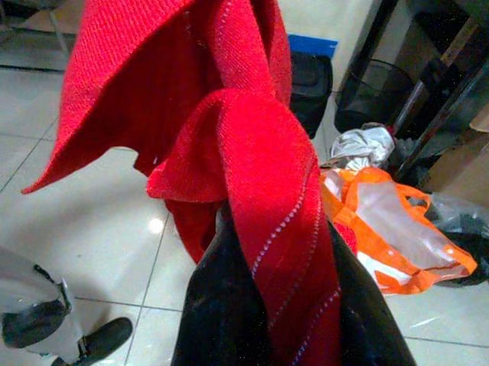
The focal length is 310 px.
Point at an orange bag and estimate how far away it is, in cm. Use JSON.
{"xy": [387, 221], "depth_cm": 81.7}
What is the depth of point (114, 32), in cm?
6.9
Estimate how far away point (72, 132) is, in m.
0.082
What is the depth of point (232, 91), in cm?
6.2
